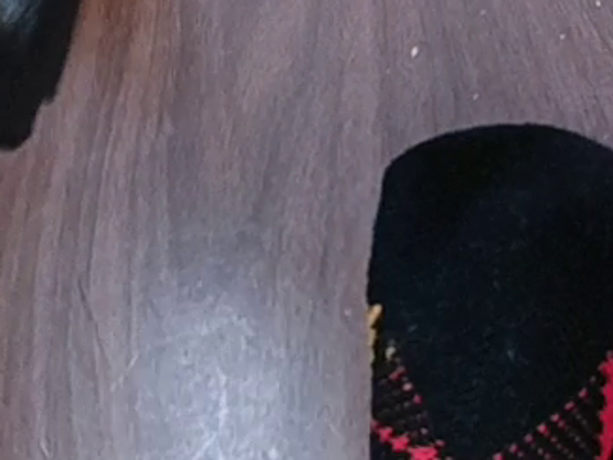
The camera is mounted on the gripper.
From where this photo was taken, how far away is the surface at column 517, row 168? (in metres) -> 0.103 m
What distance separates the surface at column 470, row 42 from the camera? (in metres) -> 0.166 m
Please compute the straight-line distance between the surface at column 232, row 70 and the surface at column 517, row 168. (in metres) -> 0.102 m
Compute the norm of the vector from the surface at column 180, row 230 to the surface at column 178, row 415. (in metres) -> 0.046 m
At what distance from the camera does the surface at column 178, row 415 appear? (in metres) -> 0.127 m
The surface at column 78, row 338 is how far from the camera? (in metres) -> 0.143 m
